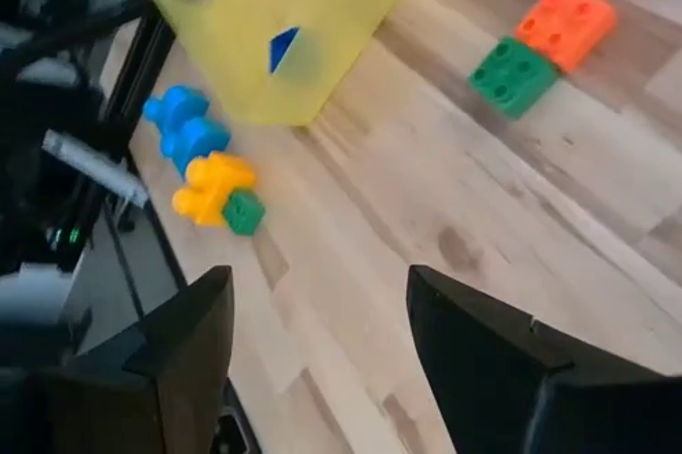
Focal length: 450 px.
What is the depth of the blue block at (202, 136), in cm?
45.0
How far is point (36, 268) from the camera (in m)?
0.74
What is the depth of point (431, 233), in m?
0.29
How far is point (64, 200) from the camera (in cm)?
72.5
